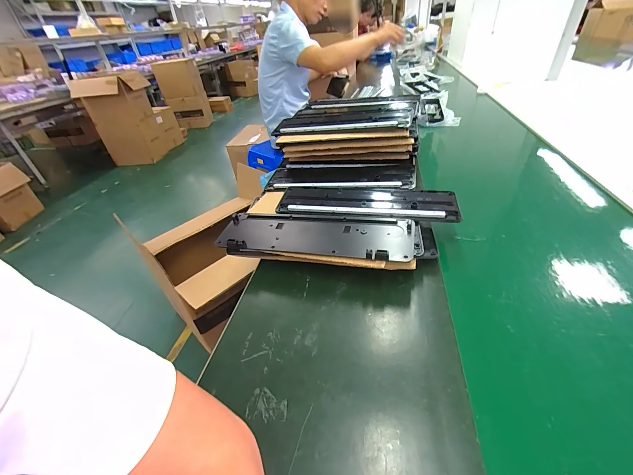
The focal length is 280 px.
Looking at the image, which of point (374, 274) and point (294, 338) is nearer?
point (294, 338)

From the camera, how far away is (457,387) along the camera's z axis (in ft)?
1.10

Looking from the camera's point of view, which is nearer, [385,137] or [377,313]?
[377,313]

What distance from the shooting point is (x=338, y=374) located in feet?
1.20

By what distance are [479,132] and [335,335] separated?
81.60 inches

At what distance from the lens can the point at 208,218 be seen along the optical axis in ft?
4.06

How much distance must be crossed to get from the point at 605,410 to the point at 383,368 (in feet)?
0.78

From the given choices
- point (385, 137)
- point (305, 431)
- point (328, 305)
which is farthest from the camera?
point (385, 137)

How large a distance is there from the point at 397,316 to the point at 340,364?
0.12 meters

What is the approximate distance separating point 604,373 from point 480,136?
1996 mm

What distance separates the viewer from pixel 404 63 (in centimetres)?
235.9

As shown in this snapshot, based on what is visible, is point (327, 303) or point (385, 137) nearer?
point (327, 303)

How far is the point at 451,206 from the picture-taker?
545 millimetres

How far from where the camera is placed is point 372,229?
0.50m

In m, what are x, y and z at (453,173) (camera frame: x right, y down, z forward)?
(1.072, -0.498, 2.228)

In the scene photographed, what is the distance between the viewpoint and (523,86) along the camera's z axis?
5.110 feet

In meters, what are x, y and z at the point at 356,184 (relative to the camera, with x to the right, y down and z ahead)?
(0.090, -0.120, 0.644)

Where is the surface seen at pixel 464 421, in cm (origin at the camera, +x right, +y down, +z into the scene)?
(16.0, 20.0, 31.0)

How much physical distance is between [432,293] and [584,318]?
0.20 meters

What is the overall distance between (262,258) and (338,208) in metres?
0.18

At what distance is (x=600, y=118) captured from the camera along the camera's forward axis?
1536 millimetres

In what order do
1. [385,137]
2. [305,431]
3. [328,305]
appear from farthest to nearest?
[385,137] > [328,305] > [305,431]

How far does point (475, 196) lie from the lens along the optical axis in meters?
2.15
